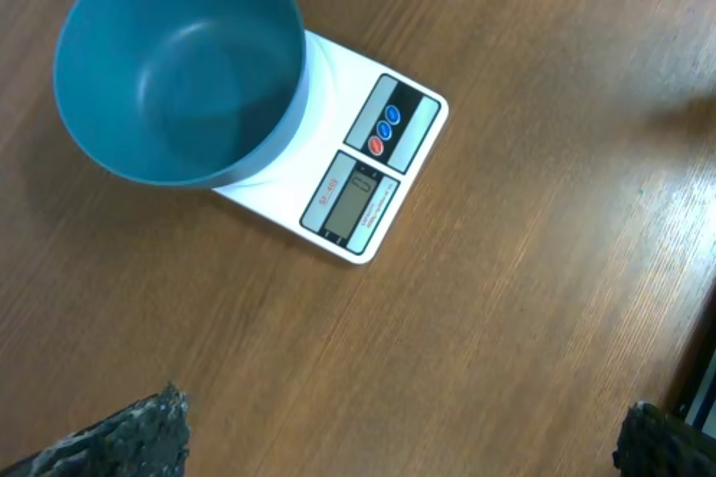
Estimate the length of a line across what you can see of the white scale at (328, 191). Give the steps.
Actual span: about 15.1 cm
Opposite edges: (291, 230), (379, 65)
Span in the image = sqrt((379 - 291)^2 + (230 - 65)^2) = 187 px
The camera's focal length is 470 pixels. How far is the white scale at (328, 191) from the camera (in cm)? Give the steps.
Distance from the camera = focal length * actual span / span in the image = 470 * 15.1 / 187 = 38.0 cm
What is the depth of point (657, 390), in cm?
35.6
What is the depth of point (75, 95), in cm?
31.0
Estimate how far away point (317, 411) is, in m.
0.363
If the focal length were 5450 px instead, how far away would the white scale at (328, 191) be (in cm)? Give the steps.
Distance from the camera = focal length * actual span / span in the image = 5450 * 15.1 / 187 = 440.1 cm
